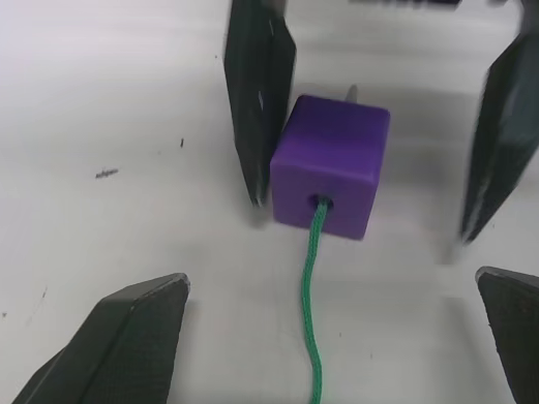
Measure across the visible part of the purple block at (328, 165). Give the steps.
Actual size: about 2.8 cm
Opposite edges: (274, 155), (379, 175)
Apparent size = sqrt((379 - 274)^2 + (175 - 155)^2) = 107 px
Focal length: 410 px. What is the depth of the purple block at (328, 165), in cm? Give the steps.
Depth = focal length * actual size / apparent size = 410 * 2.8 / 107 = 10.7 cm
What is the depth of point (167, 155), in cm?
14.2
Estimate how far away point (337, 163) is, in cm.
10.7
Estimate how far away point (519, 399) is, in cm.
8.1
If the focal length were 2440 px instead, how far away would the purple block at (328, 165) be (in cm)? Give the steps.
Depth = focal length * actual size / apparent size = 2440 * 2.8 / 107 = 63.9 cm
